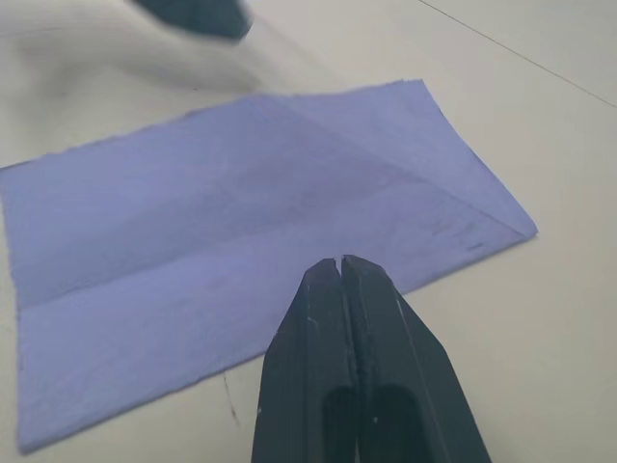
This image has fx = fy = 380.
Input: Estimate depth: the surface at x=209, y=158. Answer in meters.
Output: 0.139 meters
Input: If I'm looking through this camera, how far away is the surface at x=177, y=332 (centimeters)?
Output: 9.6 centimeters
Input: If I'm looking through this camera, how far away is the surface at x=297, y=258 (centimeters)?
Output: 11.3 centimeters
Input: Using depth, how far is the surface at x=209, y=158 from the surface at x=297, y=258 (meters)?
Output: 0.055 meters
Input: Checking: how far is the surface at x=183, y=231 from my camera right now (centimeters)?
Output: 11.8 centimeters
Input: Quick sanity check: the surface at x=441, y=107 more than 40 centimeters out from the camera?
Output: nope
